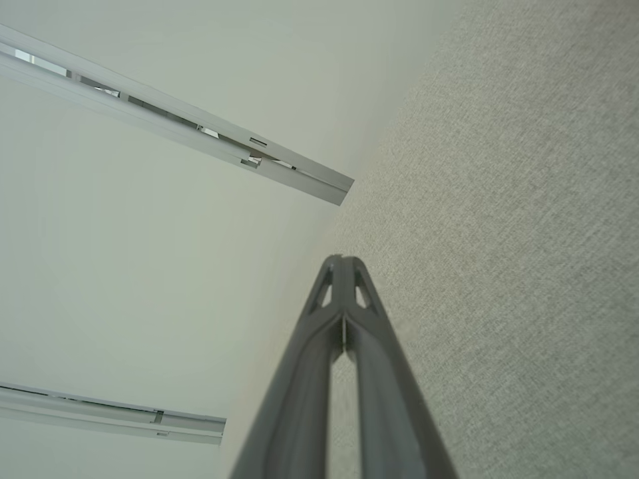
Along the viewing direction, how far away is point (x=586, y=114)?
approx. 15.0 centimetres

Please compute the straight-line distance between point (x=580, y=96) and point (x=616, y=301).
approx. 10.5 centimetres

Which is nearer in depth, point (x=509, y=138) or point (x=508, y=446)?
point (x=508, y=446)

Taking point (x=616, y=301) as the closer one, how much farther is point (x=520, y=414)?
approx. 2.1 centimetres

